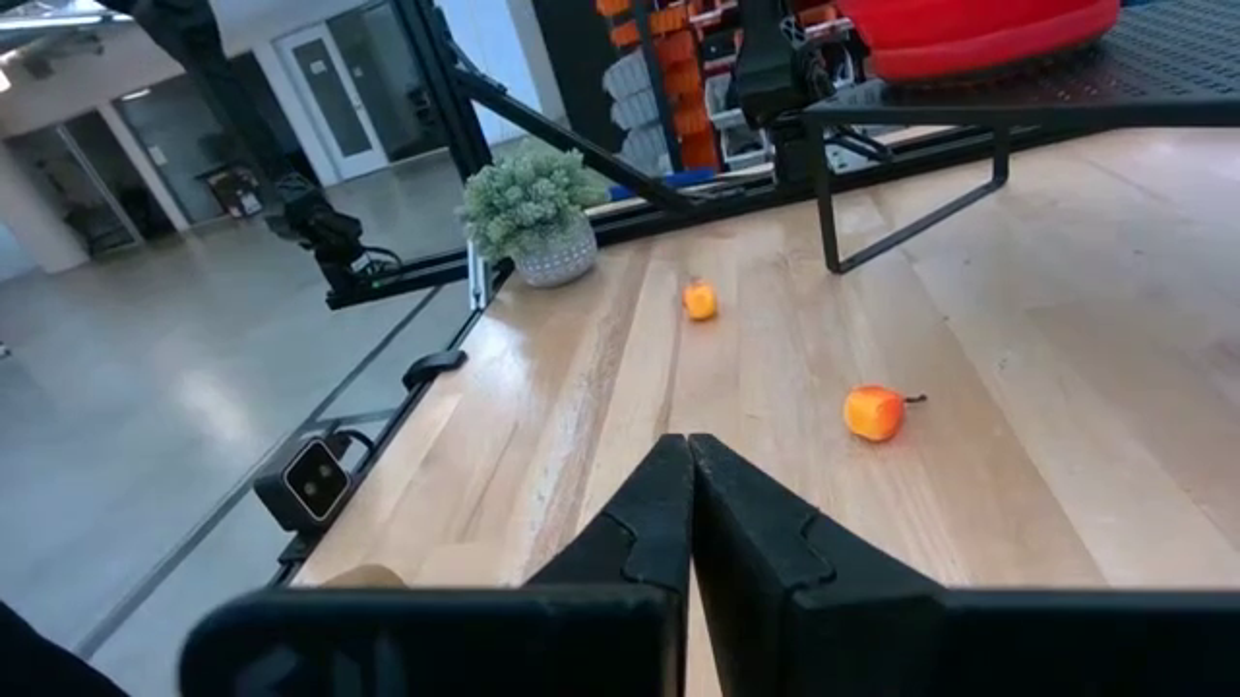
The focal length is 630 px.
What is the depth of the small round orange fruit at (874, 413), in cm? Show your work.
Actual size ≈ 3.0 cm
Edge pixels: (846, 406), (902, 420)
Apparent size = √((902 − 846)² + (420 − 406)²) = 58 px
Distance from the camera = focal length × actual size ÷ apparent size = 630 × 3.0 ÷ 58 = 32.6 cm
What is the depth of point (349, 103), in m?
5.029
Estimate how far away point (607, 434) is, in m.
0.422
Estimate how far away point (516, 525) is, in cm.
36.9
